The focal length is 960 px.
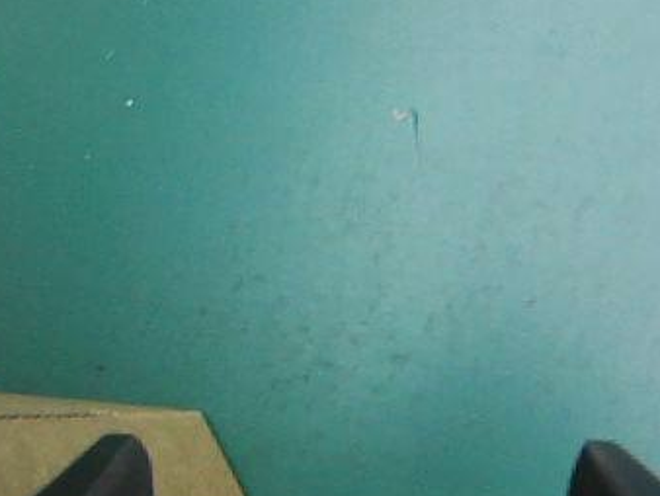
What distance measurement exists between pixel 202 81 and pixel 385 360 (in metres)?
0.099

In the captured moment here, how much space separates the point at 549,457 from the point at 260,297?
91mm

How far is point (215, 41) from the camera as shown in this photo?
28.8cm

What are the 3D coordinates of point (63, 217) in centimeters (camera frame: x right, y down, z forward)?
(-7.9, -0.9, 28.9)

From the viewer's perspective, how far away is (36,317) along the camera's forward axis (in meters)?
0.286

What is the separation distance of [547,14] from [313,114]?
0.072 metres

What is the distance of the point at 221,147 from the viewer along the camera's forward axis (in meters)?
0.283

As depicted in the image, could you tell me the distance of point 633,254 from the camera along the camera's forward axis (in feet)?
0.853

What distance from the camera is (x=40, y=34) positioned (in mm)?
298

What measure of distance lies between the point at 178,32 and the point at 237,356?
9.9cm

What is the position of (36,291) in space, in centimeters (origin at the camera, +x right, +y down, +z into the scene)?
(-8.7, 1.3, 28.7)

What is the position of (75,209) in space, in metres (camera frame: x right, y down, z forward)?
(-0.076, -0.011, 0.288)

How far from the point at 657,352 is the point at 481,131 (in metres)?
0.077

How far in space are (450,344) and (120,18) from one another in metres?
0.139

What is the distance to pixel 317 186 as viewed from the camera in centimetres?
27.7

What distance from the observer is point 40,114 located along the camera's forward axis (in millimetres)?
294

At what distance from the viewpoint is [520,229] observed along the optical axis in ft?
0.872

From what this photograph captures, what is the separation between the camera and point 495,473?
259mm
